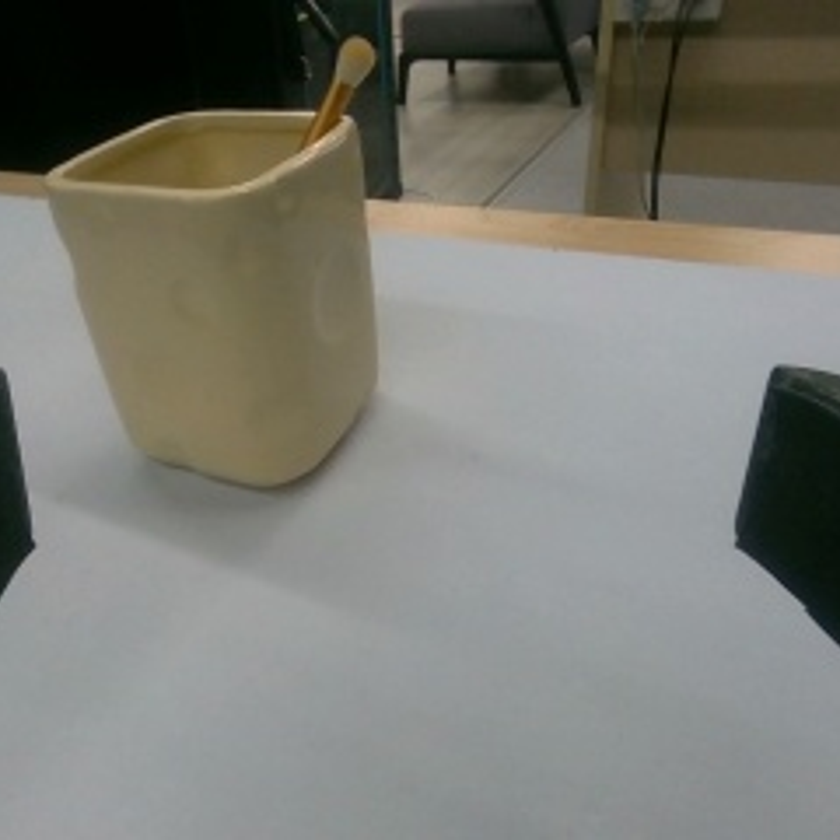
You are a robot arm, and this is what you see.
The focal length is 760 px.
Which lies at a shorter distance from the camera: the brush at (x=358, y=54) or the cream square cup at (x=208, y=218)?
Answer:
the cream square cup
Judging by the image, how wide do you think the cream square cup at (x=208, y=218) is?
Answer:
3.9 in
